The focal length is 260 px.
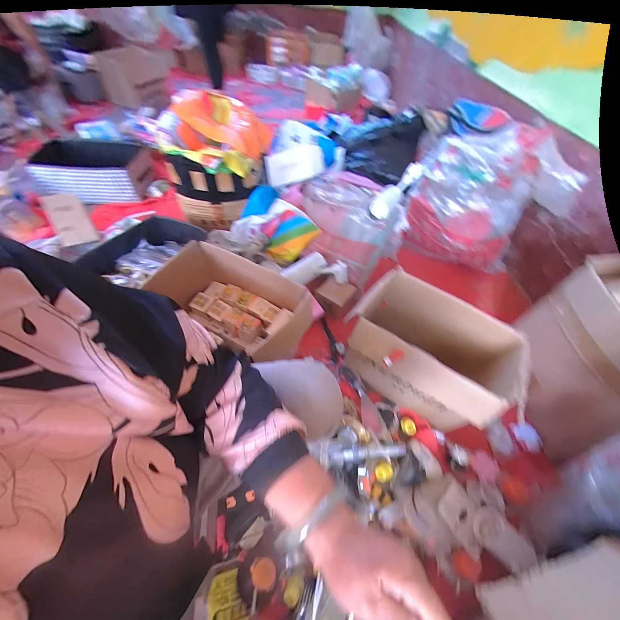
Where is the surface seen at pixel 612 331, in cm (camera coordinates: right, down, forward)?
(70.1, 5.0, 60.8)

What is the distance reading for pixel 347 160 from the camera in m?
1.284

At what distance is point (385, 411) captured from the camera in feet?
2.582

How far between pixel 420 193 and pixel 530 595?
113.6 centimetres

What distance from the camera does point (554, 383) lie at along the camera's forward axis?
2.577ft

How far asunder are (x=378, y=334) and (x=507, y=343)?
34.5 cm

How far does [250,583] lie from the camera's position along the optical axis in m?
0.559

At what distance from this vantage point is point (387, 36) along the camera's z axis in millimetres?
2034

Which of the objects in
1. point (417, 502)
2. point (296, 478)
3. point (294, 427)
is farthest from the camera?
point (417, 502)

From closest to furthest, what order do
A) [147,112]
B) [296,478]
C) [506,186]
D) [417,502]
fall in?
[296,478]
[417,502]
[506,186]
[147,112]

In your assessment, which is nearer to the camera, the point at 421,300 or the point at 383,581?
the point at 383,581

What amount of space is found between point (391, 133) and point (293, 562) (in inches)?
62.60

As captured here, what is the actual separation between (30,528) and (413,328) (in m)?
0.865

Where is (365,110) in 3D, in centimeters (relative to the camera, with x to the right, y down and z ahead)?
(45.6, -165.0, 217.8)

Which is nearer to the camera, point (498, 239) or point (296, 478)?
point (296, 478)

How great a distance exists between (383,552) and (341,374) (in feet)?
2.122

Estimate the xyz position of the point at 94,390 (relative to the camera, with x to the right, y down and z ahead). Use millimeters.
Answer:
(-132, 49, 162)

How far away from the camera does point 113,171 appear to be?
121.6 cm

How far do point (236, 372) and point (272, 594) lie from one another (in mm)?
585

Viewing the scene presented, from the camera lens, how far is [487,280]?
1.132 meters

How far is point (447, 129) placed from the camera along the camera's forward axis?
1180 mm

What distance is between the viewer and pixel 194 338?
0.896 ft

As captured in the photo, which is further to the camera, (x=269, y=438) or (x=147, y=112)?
(x=147, y=112)
